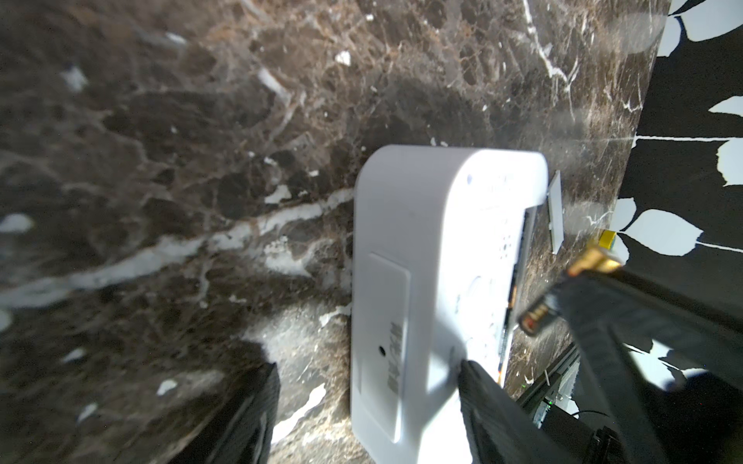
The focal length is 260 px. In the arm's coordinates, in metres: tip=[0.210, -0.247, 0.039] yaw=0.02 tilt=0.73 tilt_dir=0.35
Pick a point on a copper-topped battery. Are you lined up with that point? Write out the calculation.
Copper-topped battery: at (591, 263)
Spot straight below the gripper: (327, 336)
Gap right in the picture: about 0.070 m
Gap up in the picture: about 0.036 m
Picture right, in the arm's axes = (cos(yaw), sin(yaw)) = (cos(0.02), sin(0.02)) = (1.000, 0.020)
Picture up, in the arm's axes = (-sin(yaw), cos(yaw)) = (-0.020, 1.000)
Move = gap right * picture right + gap up * picture up = 0.070 * (1.000, 0.020) + 0.036 * (-0.020, 1.000) = (0.069, 0.037) m
Target = tip + move = (0.210, -0.247) + (0.069, 0.037) = (0.279, -0.210) m
Length of the move = sqrt(0.069^2 + 0.037^2) = 0.078 m
Lined up (within 0.02 m)? 0.078 >= 0.02, so no
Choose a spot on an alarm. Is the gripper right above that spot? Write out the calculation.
Alarm: at (434, 281)
Spot straight below the gripper: (327, 336)
Gap right in the picture: about 0.010 m
Gap up in the picture: about 0.039 m
Picture right, in the arm's axes = (cos(yaw), sin(yaw)) = (cos(0.02), sin(0.02)) = (1.000, 0.020)
Picture up, in the arm's axes = (-sin(yaw), cos(yaw)) = (-0.020, 1.000)
Move = gap right * picture right + gap up * picture up = 0.010 * (1.000, 0.020) + 0.039 * (-0.020, 1.000) = (0.009, 0.039) m
Target = tip + move = (0.210, -0.247) + (0.009, 0.039) = (0.219, -0.208) m
Length of the move = sqrt(0.009^2 + 0.039^2) = 0.040 m
Lined up (within 0.02 m)? 0.040 >= 0.02, so no
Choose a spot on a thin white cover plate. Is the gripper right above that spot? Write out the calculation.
Thin white cover plate: at (555, 213)
Spot straight below the gripper: (327, 336)
Gap right in the picture: about 0.271 m
Gap up in the picture: about 0.015 m
Picture right, in the arm's axes = (cos(yaw), sin(yaw)) = (cos(0.02), sin(0.02)) = (1.000, 0.020)
Picture up, in the arm's axes = (-sin(yaw), cos(yaw)) = (-0.020, 1.000)
Move = gap right * picture right + gap up * picture up = 0.271 * (1.000, 0.020) + 0.015 * (-0.020, 1.000) = (0.271, 0.020) m
Target = tip + move = (0.210, -0.247) + (0.271, 0.020) = (0.481, -0.227) m
Length of the move = sqrt(0.271^2 + 0.020^2) = 0.272 m
Lined up (within 0.02 m)? 0.272 >= 0.02, so no
